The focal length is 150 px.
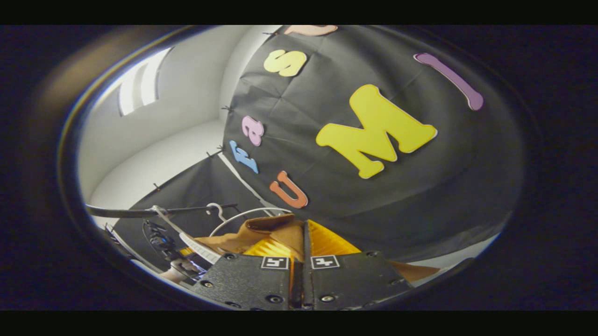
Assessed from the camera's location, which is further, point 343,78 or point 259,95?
point 259,95

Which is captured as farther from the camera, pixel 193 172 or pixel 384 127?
pixel 193 172

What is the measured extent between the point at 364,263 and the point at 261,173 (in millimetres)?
1005

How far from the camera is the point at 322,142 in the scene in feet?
1.901

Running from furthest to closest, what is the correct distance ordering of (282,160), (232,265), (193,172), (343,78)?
(193,172) > (282,160) > (343,78) > (232,265)

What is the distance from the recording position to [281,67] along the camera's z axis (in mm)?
461

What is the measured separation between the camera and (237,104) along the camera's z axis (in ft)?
2.429

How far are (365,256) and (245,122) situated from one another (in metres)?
0.890

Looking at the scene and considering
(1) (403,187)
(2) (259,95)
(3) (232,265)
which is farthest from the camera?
(2) (259,95)

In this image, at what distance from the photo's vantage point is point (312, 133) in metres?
0.585

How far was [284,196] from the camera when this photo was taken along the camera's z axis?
103.3 cm

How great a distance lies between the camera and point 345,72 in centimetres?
35.4

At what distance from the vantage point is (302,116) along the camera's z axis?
56.2 centimetres

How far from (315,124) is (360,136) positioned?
18.4 centimetres

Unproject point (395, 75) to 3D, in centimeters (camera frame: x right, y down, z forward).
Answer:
(26.4, -30.3, 26.1)

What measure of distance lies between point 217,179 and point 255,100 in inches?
32.36

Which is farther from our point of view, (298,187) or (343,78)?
(298,187)

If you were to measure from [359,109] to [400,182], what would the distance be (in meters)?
0.342

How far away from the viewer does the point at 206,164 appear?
1105 millimetres

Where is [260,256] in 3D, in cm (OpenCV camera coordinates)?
(-2.3, 5.8, 7.3)

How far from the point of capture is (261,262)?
0.223 feet

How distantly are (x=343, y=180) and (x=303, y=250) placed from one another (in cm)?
58.3

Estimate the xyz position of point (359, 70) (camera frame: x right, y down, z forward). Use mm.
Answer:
(180, -350, 322)
